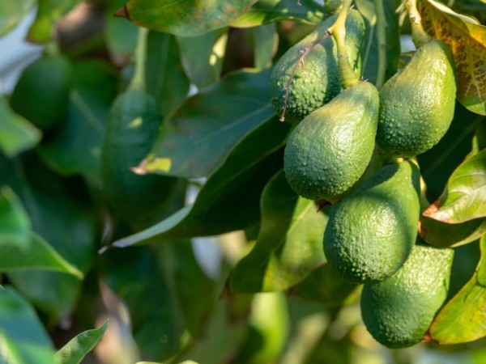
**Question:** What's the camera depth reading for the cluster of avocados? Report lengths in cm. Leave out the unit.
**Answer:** 106.3

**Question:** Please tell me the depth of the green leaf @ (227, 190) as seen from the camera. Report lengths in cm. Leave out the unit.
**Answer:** 124.8

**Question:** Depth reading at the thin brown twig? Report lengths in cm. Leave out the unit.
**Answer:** 105.6

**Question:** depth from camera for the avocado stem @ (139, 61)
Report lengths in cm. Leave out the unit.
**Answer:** 141.3

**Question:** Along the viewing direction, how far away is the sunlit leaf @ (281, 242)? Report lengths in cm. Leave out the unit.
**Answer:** 121.9

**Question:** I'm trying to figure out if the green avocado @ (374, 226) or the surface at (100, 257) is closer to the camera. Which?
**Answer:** green avocado @ (374, 226)

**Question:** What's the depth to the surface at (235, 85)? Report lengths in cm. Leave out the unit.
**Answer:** 130.2

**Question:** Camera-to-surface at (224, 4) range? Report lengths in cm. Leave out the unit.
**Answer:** 116.1

